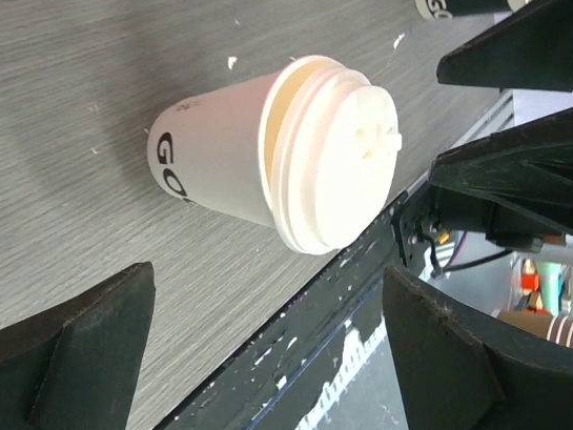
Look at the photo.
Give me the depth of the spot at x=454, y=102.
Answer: Depth: 58.8cm.
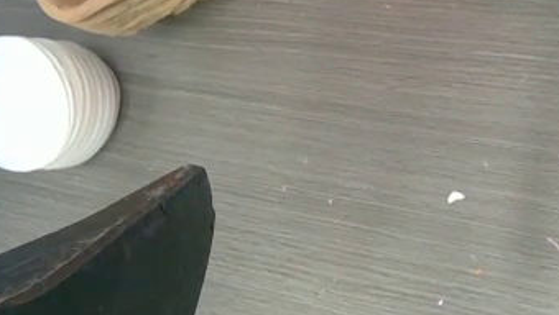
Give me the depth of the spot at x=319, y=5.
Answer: Depth: 48.0cm.
